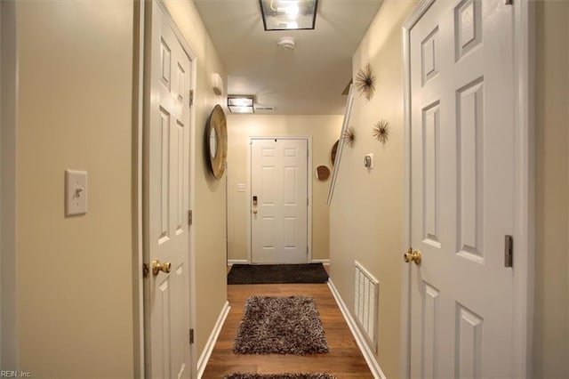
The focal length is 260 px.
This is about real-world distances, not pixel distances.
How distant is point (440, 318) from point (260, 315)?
181cm

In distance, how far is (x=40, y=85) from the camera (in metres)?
0.55

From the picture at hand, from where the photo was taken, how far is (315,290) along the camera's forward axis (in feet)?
10.3

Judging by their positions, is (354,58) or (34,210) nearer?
(34,210)

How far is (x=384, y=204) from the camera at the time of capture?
1622 mm

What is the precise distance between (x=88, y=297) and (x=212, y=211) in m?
1.40

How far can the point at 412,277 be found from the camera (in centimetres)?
127

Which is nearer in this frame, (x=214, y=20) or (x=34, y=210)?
(x=34, y=210)

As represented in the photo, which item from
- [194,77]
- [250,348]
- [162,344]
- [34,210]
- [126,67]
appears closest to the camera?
[34,210]

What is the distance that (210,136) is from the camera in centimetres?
191

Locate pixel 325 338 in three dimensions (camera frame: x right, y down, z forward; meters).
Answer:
(0.34, 1.22, 2.10)

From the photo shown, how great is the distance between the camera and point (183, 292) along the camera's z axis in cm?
145

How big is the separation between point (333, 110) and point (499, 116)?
3422mm

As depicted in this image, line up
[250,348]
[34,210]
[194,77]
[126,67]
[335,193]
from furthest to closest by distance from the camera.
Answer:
[335,193] → [250,348] → [194,77] → [126,67] → [34,210]

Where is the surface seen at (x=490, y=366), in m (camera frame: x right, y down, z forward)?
(0.65, 0.56, 0.81)

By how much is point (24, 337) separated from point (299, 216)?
383 centimetres

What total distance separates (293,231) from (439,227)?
3.28 metres

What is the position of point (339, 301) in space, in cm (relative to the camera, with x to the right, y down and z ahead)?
(58, 118, 272)

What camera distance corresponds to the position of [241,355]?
6.27ft

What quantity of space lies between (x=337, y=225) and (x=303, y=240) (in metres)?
1.49

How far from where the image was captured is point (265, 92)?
3.25 m

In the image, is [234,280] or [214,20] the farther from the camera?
[234,280]

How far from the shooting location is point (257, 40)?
6.88ft
